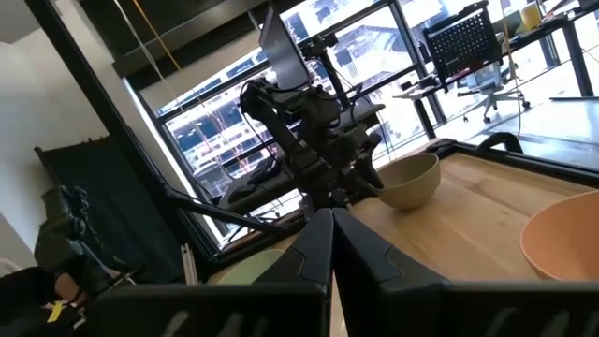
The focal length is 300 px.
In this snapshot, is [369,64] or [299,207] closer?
[299,207]

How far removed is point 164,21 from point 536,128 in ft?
13.127

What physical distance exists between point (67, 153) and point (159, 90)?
119.8 cm

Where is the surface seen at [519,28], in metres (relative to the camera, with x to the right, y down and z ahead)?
(1.887, -1.242, 2.646)

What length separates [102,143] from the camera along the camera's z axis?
2997 mm

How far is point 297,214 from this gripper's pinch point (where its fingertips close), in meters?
0.764

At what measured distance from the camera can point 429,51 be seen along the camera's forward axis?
239.4 centimetres

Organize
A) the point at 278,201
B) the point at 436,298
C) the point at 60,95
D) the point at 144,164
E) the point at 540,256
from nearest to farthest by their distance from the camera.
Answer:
the point at 436,298, the point at 540,256, the point at 144,164, the point at 278,201, the point at 60,95

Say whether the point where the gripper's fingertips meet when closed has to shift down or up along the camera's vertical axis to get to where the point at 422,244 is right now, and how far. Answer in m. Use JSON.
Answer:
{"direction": "down", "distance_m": 0.108}

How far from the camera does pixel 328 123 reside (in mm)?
595

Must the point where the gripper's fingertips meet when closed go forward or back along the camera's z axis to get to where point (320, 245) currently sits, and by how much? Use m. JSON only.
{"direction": "back", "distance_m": 0.035}

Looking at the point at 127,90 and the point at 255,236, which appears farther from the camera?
the point at 127,90

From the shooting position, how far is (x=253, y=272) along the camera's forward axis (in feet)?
2.017

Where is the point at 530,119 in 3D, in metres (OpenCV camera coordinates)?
(2.323, -0.517, 3.109)

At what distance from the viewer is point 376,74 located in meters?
3.561

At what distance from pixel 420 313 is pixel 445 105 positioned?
391.5 centimetres

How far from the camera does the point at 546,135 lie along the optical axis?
2.676 meters

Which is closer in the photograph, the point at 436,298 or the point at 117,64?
the point at 436,298

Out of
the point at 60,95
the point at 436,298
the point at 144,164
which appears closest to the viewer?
the point at 436,298

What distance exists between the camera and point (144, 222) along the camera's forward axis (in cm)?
301.7

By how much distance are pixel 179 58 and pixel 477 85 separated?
136.32 inches

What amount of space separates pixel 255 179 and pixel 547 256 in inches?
43.73

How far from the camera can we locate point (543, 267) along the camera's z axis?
31.0cm

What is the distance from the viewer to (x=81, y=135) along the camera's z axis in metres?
3.046

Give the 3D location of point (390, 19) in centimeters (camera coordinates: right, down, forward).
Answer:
(97.0, -171.5, 344.3)

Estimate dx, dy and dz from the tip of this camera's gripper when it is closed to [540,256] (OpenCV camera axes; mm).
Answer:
(234, 72, 204)

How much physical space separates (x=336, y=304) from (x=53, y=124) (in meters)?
3.513
